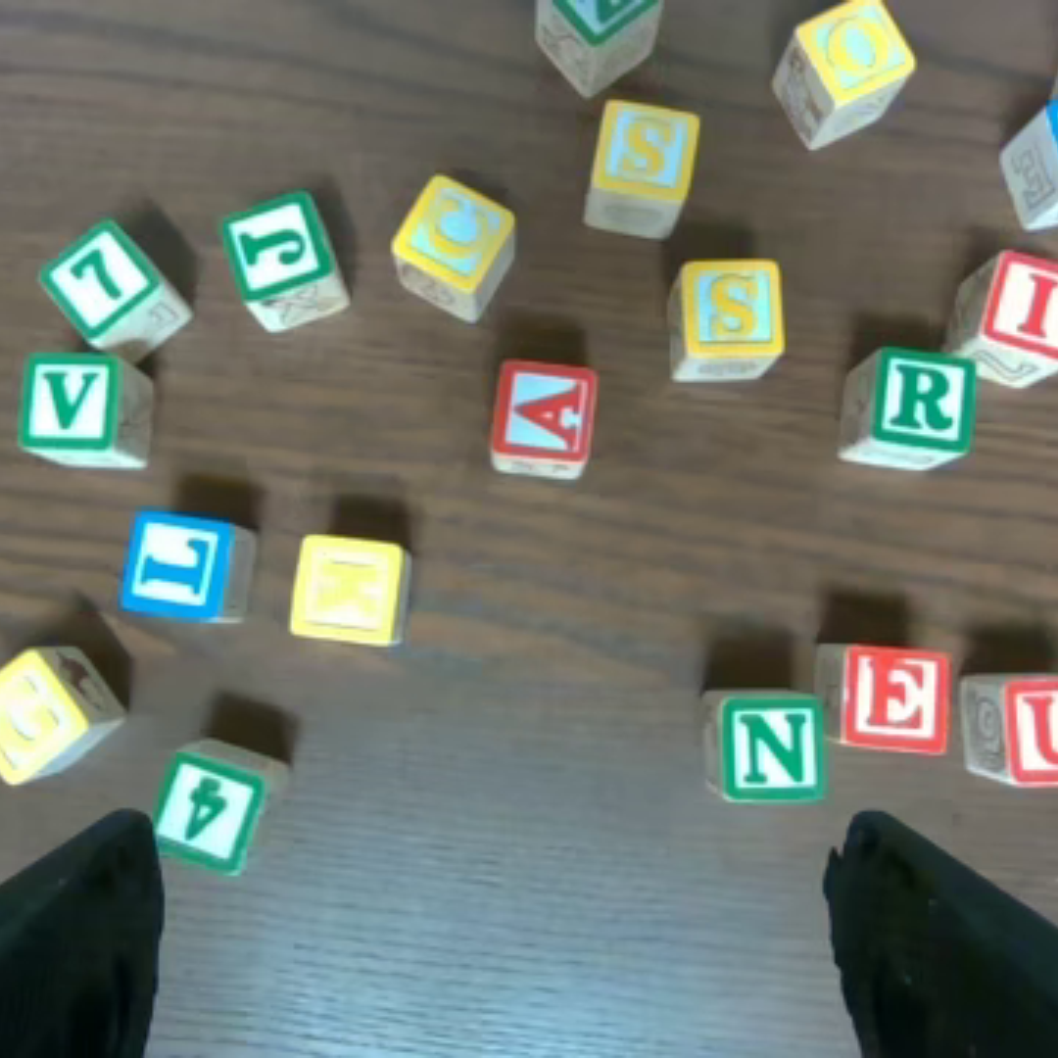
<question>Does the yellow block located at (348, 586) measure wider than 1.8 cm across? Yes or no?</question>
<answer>yes</answer>
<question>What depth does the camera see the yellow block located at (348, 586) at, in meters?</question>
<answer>about 0.285 m</answer>
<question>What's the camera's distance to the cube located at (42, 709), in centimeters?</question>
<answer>about 28.4 cm</answer>
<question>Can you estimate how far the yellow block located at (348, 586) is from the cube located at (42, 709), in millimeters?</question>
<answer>about 98 mm</answer>
